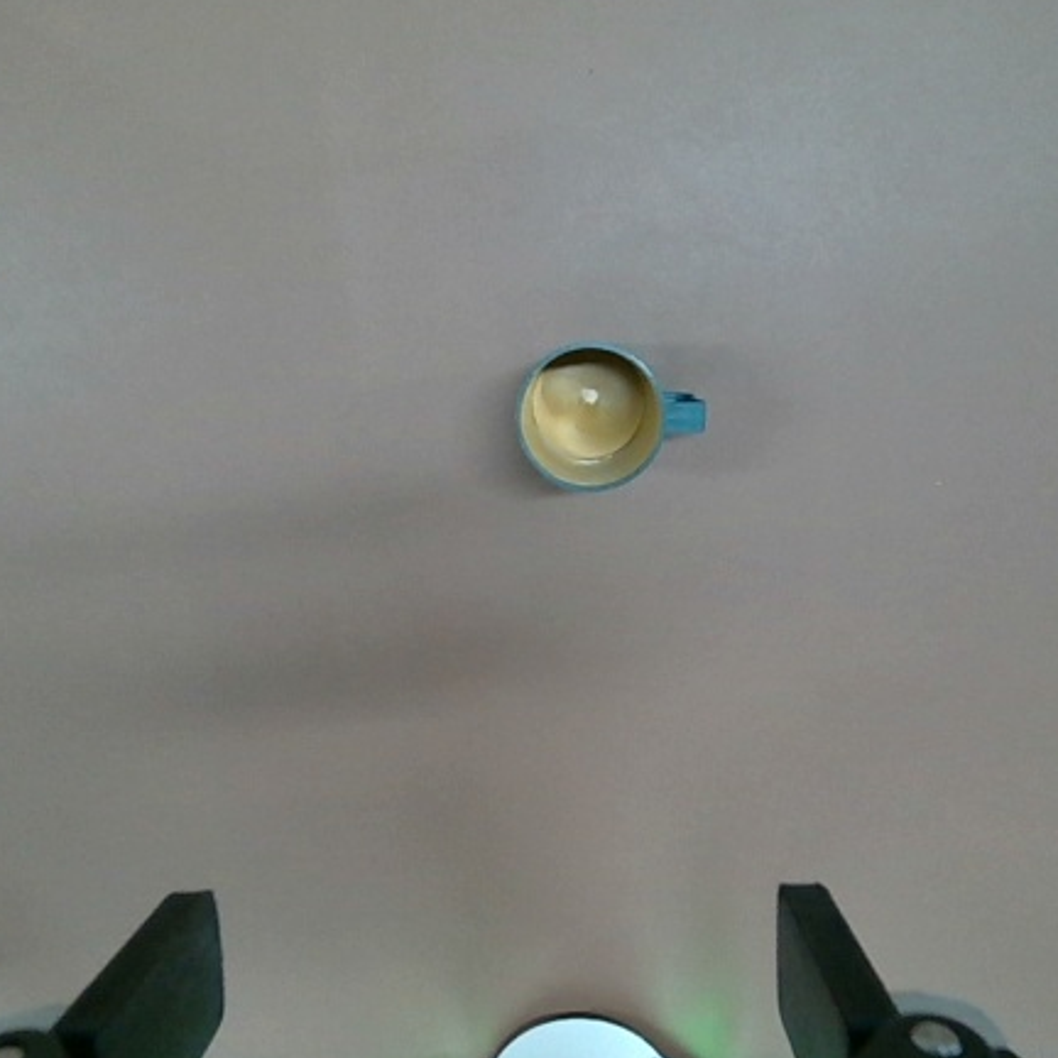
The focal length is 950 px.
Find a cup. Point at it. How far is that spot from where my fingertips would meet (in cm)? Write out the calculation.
Where the fingertips would meet: pixel (499, 904), depth: about 16.4 cm
Cup: pixel (596, 420), depth: about 60.7 cm
Forward = object depth - fingertip depth = 60.7 - 16.4 = 44.3 cm
Right of the fingertips: about 3.3 cm
Down from the fingertips: about -14.9 cm
Distance = sqrt(forward^2 + right^2 + down^2) = sqrt(44.3^2 + 3.3^2 + (-14.9)^2) = 46.9 cm
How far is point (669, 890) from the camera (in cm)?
70.0
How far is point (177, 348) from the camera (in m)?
0.608
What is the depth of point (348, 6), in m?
0.554
